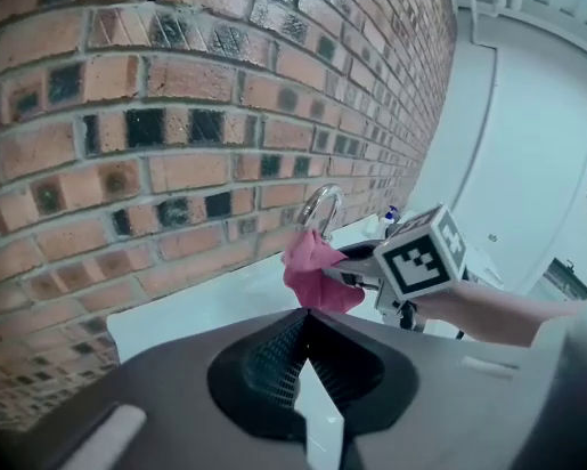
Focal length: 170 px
distance camera to point column 293, row 323 - 9.2 centimeters
point column 227, row 266 distance from viewpoint - 35.6 centimeters
can see the pink cloth - true
